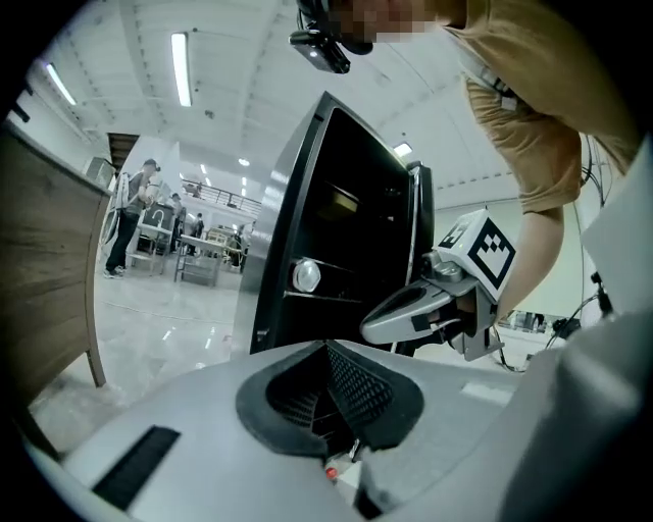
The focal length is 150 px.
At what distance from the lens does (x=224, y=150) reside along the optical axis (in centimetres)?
256.8

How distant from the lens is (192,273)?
2148 mm

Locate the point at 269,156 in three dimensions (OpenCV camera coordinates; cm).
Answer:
(-123.4, -226.7, 285.8)

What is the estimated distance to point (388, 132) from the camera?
1837 millimetres

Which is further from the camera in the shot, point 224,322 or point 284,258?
point 224,322

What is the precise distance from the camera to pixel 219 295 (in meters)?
2.053

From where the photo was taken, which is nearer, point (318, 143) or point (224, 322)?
point (318, 143)

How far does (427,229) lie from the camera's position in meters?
0.397

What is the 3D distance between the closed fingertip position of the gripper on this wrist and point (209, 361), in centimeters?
103.7

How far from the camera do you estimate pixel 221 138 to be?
2.169 metres

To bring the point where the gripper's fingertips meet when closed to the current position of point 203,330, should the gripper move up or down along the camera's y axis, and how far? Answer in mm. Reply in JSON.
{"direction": "down", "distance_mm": 506}

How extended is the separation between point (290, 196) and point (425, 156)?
120.16 inches

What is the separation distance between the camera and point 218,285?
98.09 inches

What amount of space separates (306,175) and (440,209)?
3940 millimetres

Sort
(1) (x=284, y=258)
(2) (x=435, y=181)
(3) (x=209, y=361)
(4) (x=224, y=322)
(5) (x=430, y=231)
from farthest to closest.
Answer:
(2) (x=435, y=181)
(4) (x=224, y=322)
(3) (x=209, y=361)
(5) (x=430, y=231)
(1) (x=284, y=258)

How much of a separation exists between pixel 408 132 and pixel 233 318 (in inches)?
131.52

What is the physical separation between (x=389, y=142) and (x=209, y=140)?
3.427m

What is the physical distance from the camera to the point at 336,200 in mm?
461

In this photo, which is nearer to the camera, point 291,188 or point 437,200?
point 291,188

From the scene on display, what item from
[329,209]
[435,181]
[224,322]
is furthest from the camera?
[435,181]

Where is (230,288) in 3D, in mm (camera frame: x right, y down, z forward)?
(-1827, 520, 2612)

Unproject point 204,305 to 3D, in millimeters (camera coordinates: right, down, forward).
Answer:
(-1417, 521, 1475)

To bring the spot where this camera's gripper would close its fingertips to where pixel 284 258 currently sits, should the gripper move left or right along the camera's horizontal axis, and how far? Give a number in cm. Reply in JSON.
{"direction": "left", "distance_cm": 7.1}

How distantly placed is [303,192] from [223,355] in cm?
109.1

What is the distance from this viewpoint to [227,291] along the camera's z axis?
240.4cm

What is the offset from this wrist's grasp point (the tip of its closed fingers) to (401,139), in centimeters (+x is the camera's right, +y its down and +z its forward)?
(116.2, -196.2, 179.0)

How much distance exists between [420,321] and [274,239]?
0.216 metres
